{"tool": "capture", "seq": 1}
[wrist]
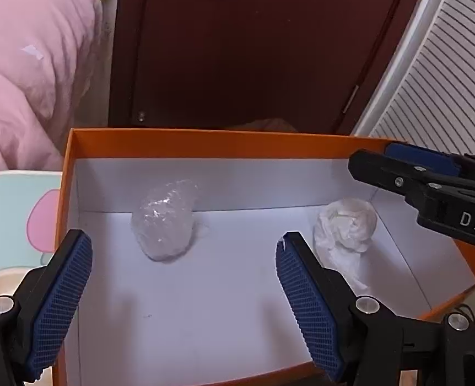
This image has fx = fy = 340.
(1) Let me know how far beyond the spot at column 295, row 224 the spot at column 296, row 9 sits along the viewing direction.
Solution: Roughly 539 millimeters.
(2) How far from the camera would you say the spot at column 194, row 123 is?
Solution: Roughly 1022 millimeters.
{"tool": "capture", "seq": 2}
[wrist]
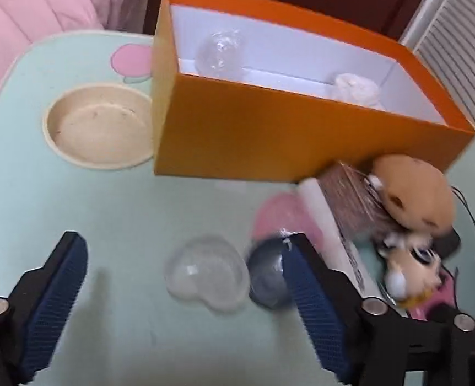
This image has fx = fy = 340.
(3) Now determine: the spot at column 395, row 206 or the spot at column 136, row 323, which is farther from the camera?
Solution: The spot at column 395, row 206.
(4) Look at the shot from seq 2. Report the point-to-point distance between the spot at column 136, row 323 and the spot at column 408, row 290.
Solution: Roughly 141 millimeters.
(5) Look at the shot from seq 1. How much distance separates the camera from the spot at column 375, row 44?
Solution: Roughly 875 millimeters.
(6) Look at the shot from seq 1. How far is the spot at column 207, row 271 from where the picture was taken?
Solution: Roughly 195 millimeters.
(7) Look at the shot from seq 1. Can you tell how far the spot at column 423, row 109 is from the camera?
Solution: Roughly 823 millimeters.
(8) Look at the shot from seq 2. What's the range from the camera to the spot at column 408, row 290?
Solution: Roughly 168 millimeters.
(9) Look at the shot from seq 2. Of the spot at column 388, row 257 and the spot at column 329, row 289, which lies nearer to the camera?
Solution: The spot at column 329, row 289.
